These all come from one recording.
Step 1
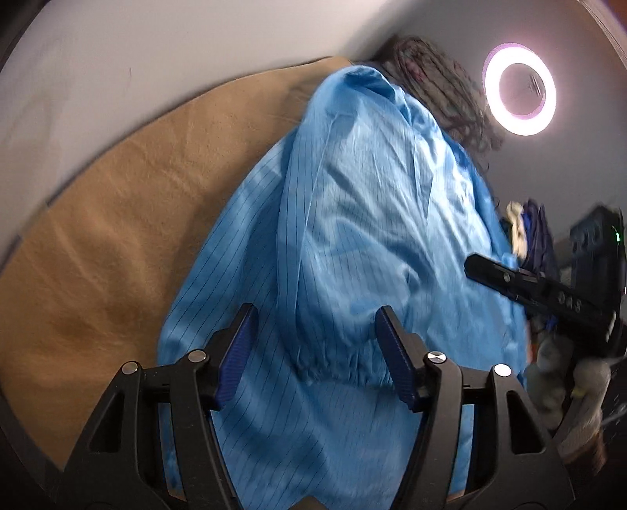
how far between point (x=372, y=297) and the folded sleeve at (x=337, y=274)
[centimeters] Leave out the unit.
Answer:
2.6
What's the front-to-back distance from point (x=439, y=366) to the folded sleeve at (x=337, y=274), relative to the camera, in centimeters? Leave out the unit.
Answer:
7.5
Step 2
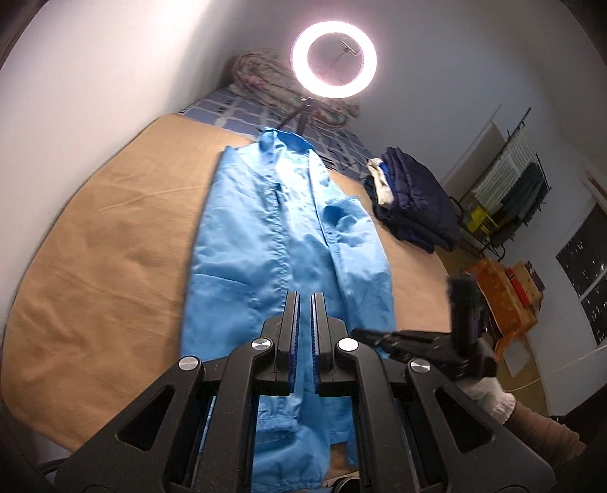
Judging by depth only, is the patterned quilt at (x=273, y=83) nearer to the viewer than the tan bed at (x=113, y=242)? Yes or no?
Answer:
no
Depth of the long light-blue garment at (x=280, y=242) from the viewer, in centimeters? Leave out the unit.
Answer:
37.8
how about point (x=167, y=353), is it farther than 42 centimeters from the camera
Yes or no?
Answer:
no
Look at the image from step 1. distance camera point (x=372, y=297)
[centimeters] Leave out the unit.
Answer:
14.4
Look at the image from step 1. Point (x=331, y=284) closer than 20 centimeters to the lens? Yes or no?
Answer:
yes
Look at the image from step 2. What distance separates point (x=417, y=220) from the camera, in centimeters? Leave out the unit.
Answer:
59.3
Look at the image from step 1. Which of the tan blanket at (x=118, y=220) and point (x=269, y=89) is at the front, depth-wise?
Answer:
tan blanket at (x=118, y=220)
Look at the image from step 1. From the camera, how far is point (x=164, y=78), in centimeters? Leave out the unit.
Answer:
11.1
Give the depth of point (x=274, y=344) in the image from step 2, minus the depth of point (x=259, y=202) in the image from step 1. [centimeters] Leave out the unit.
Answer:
-6.5
